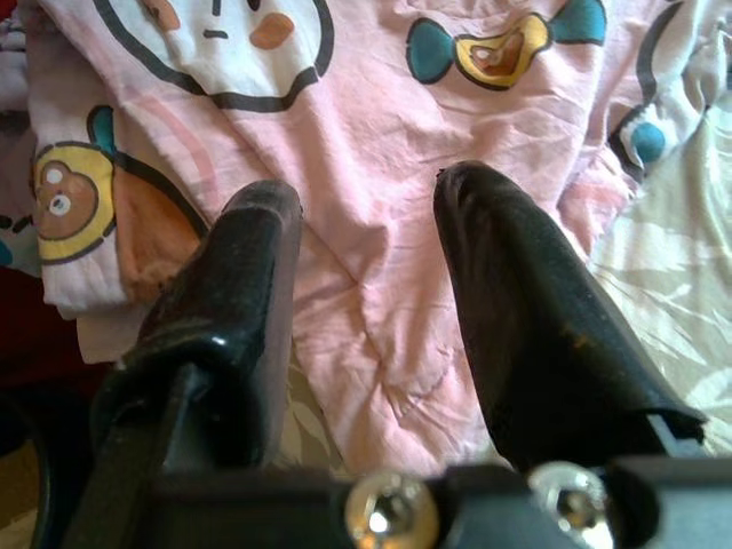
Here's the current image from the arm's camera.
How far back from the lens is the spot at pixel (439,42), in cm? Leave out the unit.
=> 33.9
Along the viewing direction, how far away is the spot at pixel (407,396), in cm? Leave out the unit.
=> 26.2
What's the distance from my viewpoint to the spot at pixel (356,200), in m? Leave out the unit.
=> 0.289
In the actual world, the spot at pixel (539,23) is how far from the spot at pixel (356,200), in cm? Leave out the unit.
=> 18.7
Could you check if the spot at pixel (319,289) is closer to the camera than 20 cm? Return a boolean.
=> false
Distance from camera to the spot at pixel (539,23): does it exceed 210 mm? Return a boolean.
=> true
